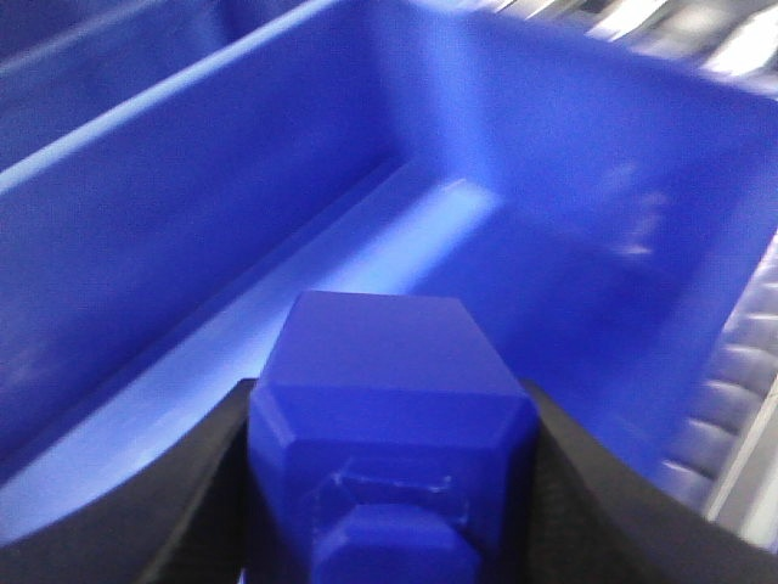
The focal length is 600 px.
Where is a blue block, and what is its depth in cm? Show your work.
Location: (387, 426)
Edge pixels: (248, 438), (535, 438)
Apparent size = 535 - 248 = 287 px
Physical size ≈ 4.4 cm
Distance = focal length × physical size / apparent size = 600 × 4.4 / 287 = 9.2 cm
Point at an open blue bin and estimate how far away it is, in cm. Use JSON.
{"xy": [181, 242], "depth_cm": 42.4}
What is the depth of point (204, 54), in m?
0.547
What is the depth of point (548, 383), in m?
0.396
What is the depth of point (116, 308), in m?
0.407
